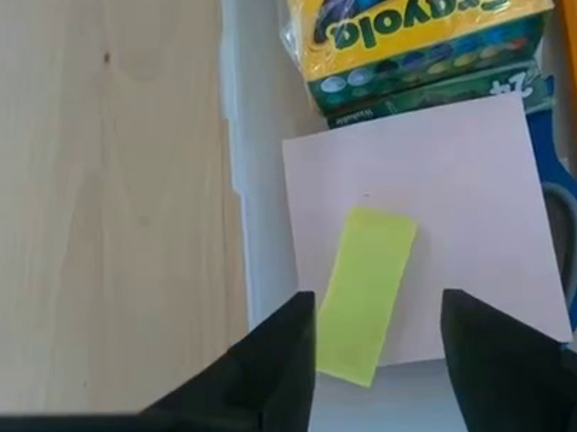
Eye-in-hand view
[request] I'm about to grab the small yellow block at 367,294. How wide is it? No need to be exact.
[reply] About 2 cm
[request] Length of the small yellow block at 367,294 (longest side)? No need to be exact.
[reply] About 5 cm
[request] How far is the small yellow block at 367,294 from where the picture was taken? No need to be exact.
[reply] About 13 cm
